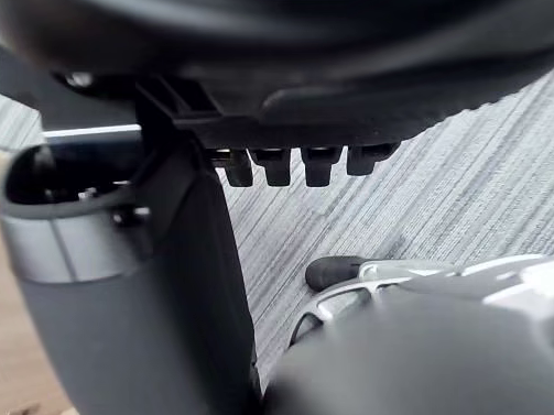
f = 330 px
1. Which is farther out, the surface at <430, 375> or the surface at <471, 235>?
The surface at <471, 235> is deeper.
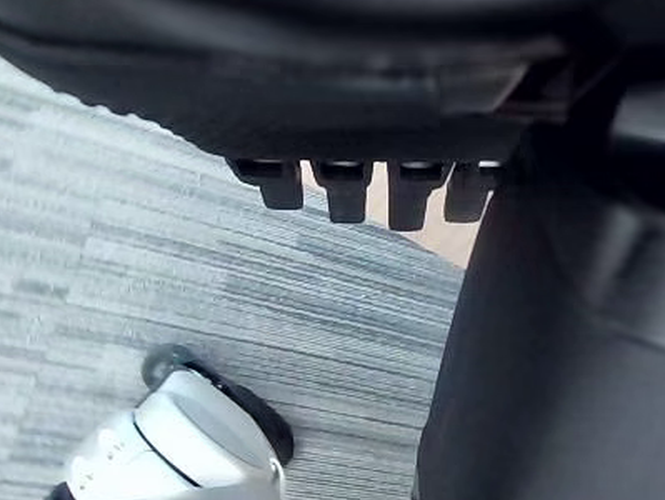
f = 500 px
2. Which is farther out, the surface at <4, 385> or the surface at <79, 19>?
The surface at <4, 385> is deeper.
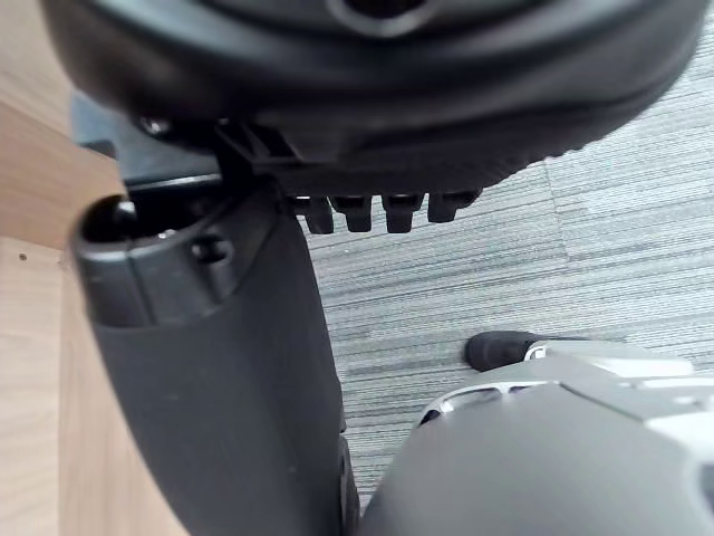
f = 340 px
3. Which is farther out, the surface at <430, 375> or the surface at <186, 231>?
The surface at <430, 375> is deeper.
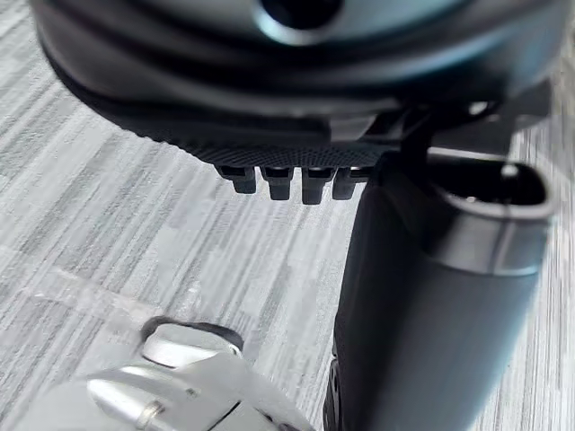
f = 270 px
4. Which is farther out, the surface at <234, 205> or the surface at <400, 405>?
The surface at <234, 205> is deeper.
